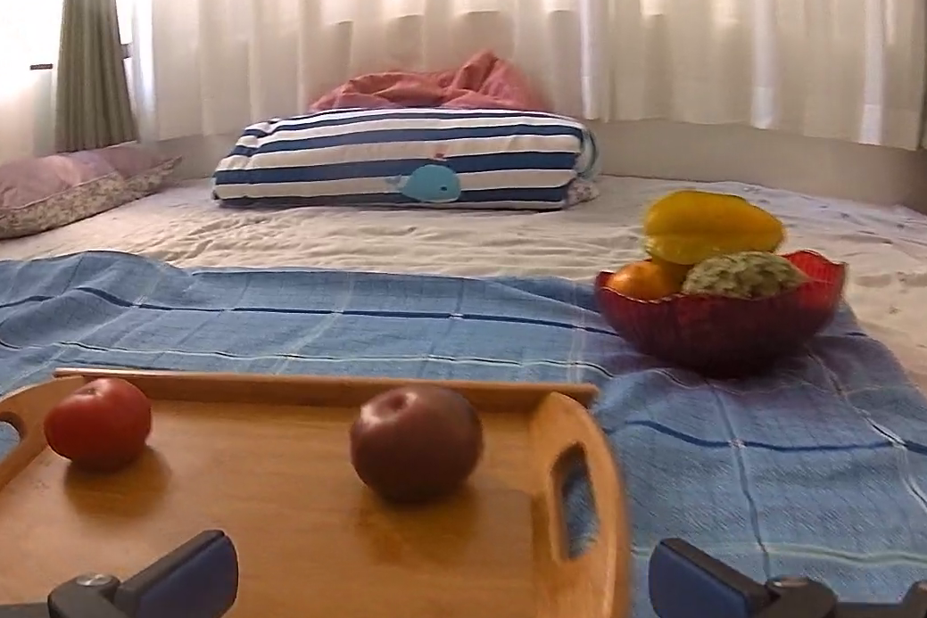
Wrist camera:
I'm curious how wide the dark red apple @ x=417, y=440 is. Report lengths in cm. 6.4 cm
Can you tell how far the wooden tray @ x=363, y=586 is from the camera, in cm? 26.6 cm
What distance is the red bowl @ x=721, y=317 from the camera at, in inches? 17.5 in
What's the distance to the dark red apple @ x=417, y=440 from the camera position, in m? 0.305 m
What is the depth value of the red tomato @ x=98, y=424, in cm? 32.9 cm
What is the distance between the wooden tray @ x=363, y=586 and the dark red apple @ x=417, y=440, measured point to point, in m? 0.073 m
